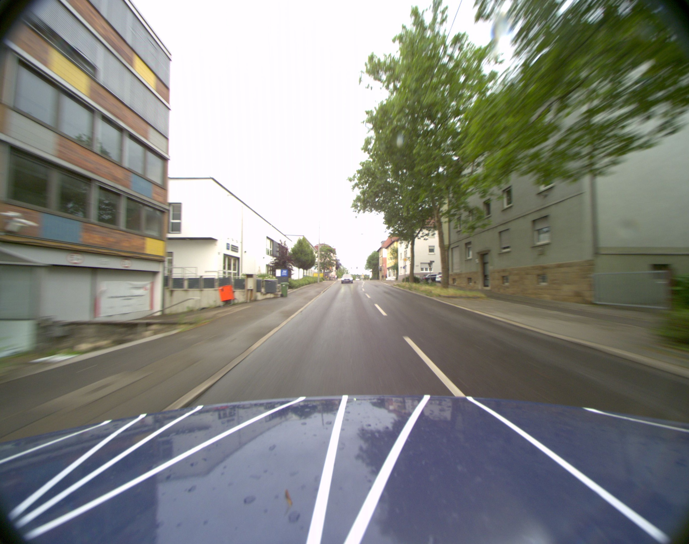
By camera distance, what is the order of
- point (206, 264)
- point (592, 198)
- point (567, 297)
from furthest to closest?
point (206, 264), point (567, 297), point (592, 198)

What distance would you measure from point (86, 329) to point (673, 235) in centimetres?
2434

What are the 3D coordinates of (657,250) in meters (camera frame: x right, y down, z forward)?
(14.86, -1.18, 11.55)

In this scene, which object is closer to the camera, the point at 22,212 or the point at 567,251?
the point at 22,212

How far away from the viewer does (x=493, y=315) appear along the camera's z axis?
8.79m

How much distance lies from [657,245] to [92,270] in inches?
1083

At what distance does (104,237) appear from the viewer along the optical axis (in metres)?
11.5

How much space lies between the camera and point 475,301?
13144mm

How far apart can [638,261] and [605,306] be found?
302cm

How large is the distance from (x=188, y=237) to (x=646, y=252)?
29.2 m

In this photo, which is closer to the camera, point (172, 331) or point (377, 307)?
point (172, 331)

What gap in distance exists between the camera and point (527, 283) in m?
15.4

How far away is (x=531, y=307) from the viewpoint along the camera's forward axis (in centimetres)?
1102

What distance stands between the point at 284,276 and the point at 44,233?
1390 centimetres

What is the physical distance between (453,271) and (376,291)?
11429mm

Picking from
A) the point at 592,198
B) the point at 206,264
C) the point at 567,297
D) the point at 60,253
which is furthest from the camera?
the point at 206,264

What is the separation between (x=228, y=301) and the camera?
1494 cm

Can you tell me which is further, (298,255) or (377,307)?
(298,255)

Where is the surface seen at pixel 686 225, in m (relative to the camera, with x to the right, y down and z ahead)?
(16.28, -2.32, 11.56)

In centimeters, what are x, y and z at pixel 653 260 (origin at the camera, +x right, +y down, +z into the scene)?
(1455, -66, 1144)

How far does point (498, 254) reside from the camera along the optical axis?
728 inches

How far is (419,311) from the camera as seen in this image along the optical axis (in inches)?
391

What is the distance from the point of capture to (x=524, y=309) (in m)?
10.6
